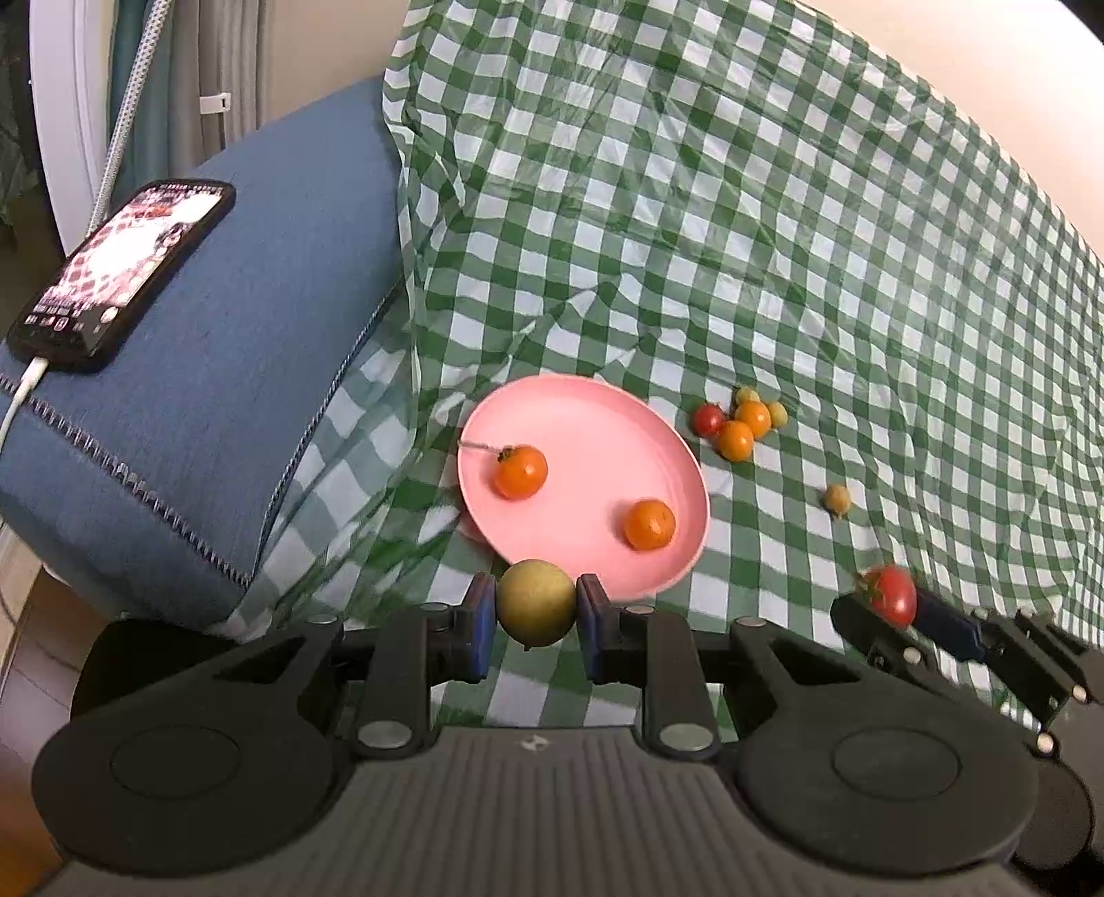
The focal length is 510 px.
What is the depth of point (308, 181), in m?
0.300
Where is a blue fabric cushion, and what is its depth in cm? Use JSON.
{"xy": [143, 475], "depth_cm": 17.1}
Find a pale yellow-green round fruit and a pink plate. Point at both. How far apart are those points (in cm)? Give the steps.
Pale yellow-green round fruit: at (535, 602), depth: about 12.7 cm
Pink plate: at (611, 452), depth: about 41.9 cm
Gap in the image plane: about 7.4 cm
Depth gap = 41.9 - 12.7 = 29.2 cm
Straight-line distance = sqrt(gap in the image plane^2 + depth gap^2) = sqrt(7.4^2 + 29.2^2) = 30.1 cm
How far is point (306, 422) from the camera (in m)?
0.313
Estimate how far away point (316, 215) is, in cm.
29.3
